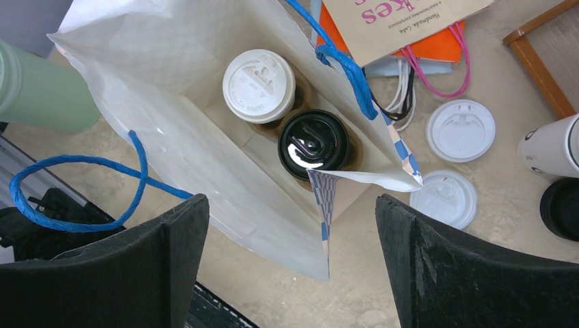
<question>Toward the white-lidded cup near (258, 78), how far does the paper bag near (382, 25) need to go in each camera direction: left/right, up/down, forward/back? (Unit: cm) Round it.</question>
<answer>left 17 cm, then down 10 cm, then back 8 cm</answer>
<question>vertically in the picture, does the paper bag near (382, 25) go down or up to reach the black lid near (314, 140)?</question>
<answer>down</answer>
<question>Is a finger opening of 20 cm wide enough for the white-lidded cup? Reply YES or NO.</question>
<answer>YES</answer>
